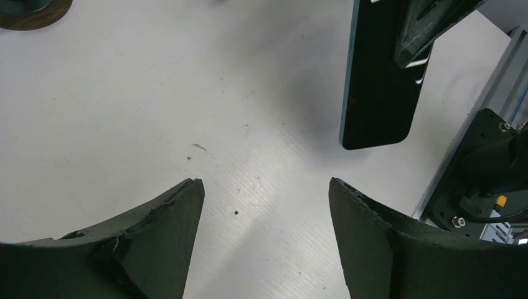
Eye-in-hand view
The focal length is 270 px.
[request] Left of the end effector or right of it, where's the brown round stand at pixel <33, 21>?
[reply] I'm going with left.
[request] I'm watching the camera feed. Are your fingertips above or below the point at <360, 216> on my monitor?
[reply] In the 2D image, the fingertips are above the point at <360, 216>.
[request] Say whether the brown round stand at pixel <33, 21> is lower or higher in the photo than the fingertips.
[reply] The brown round stand at pixel <33, 21> is higher in the photo.
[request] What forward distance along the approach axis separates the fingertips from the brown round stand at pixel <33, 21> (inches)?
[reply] The brown round stand at pixel <33, 21>: 7.9 inches.
